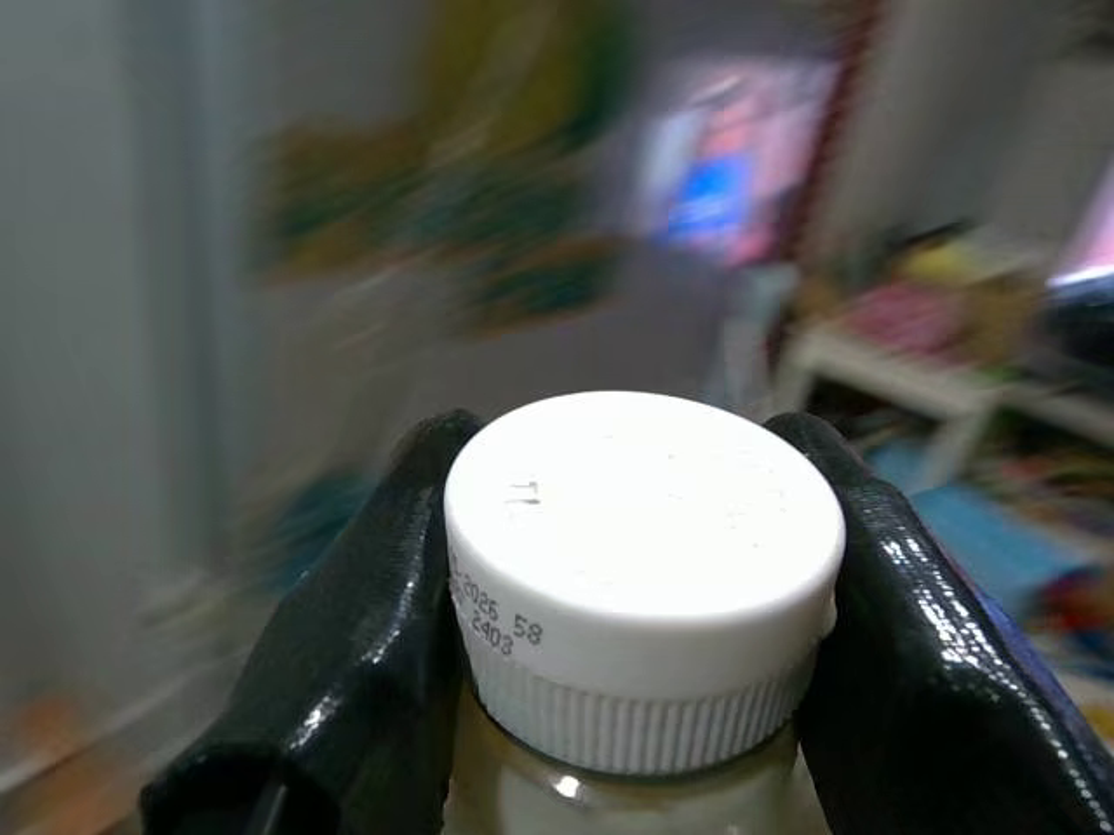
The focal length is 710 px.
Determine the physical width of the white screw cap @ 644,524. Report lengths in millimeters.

approx. 33mm

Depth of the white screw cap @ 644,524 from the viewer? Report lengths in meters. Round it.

approx. 0.06m

